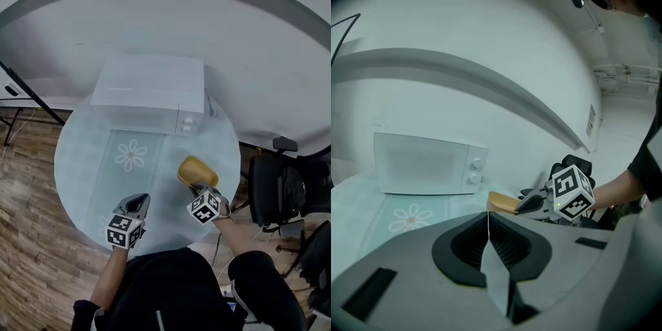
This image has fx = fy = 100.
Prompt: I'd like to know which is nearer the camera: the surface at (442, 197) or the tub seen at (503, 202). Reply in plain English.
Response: The closer one is the surface at (442, 197).

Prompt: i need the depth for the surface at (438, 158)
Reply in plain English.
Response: Approximately 32 cm.

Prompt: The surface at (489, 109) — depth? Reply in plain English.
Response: 70 cm.

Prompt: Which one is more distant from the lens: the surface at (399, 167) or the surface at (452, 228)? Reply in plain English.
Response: The surface at (399, 167) sits farther back.

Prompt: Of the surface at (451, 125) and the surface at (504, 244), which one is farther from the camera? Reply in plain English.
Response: The surface at (451, 125) is farther.

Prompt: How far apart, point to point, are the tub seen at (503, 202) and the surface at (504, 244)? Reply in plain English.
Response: About 40 cm apart.

